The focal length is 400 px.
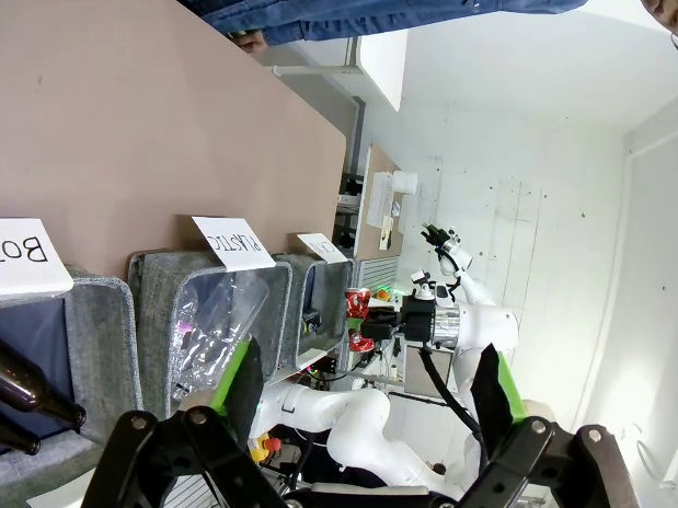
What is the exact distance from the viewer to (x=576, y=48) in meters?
1.904

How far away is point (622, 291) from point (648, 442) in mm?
1387

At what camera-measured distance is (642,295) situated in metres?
2.400

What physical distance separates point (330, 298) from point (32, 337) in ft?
2.500

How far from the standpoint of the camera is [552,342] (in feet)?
10.538

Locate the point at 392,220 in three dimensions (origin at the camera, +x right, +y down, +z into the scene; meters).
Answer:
(0.332, -0.207, 2.441)

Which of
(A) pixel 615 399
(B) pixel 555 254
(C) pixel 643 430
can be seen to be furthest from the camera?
(B) pixel 555 254

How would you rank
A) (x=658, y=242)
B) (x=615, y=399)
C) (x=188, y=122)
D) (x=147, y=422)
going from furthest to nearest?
(x=615, y=399) > (x=658, y=242) > (x=188, y=122) > (x=147, y=422)

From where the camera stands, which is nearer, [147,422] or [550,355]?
[147,422]

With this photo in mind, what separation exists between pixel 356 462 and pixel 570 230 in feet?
10.351

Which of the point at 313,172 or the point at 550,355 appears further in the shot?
the point at 550,355

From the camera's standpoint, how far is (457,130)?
351.0 cm

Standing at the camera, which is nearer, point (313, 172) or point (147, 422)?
point (147, 422)

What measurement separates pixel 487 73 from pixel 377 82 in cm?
182.5

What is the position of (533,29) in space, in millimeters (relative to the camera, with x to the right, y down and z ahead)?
(1144, -1327, 1881)

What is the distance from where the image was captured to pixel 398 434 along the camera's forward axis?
352.0cm

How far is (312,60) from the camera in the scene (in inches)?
101.89

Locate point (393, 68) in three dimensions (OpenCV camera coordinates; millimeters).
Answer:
(220, -749, 1477)

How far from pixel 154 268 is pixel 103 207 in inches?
3.87

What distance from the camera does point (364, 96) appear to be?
356.9 cm

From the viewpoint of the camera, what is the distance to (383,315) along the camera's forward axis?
78.2cm

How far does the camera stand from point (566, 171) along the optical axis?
3.147 m

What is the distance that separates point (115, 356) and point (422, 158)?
3573 millimetres
